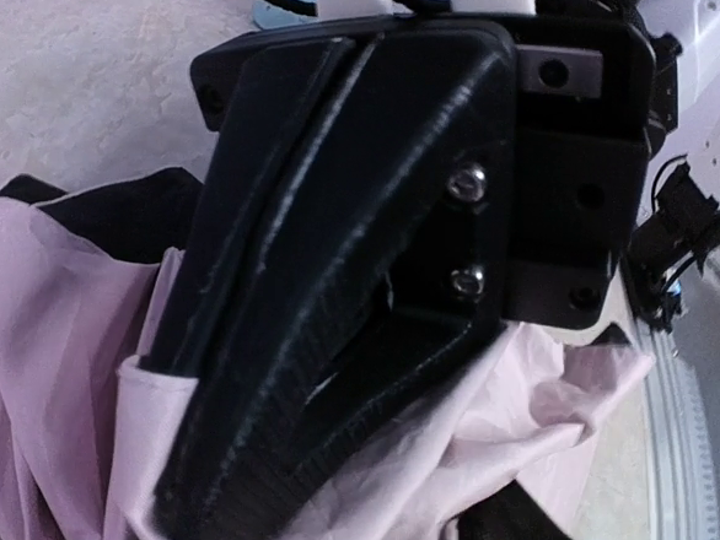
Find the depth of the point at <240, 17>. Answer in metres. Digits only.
0.383
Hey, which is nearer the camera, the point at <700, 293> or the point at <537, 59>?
point at <537, 59>
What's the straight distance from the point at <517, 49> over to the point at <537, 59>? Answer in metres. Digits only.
0.004
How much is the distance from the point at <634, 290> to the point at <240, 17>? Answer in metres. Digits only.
0.500
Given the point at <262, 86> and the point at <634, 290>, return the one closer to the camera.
point at <262, 86>
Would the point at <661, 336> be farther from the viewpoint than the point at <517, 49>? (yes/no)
yes
